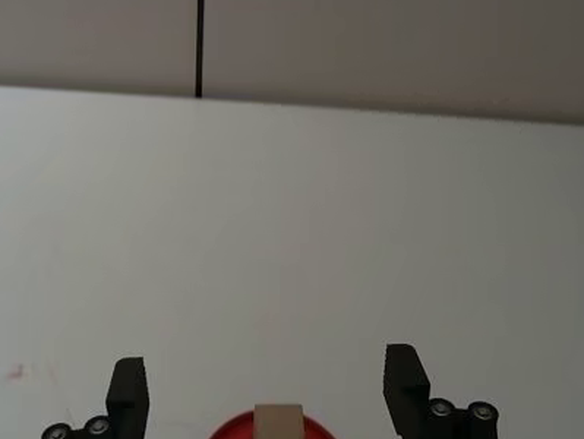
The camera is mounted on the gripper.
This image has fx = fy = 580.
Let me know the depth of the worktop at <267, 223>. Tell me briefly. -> It's 33.8 cm away.
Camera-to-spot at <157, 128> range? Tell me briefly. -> I'd say 37.4 cm.
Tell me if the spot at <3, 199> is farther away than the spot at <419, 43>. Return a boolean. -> False
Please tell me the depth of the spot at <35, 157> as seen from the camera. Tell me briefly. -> Somewhere near 34.3 cm.
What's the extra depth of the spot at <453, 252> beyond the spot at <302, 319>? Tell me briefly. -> Something like 4.6 cm.
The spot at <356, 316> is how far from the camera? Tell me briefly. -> The camera is 30.1 cm from the spot at <356, 316>.
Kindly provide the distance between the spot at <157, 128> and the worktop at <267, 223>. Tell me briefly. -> Approximately 10.3 cm.
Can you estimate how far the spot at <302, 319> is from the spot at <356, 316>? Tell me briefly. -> That's roughly 2.9 cm.
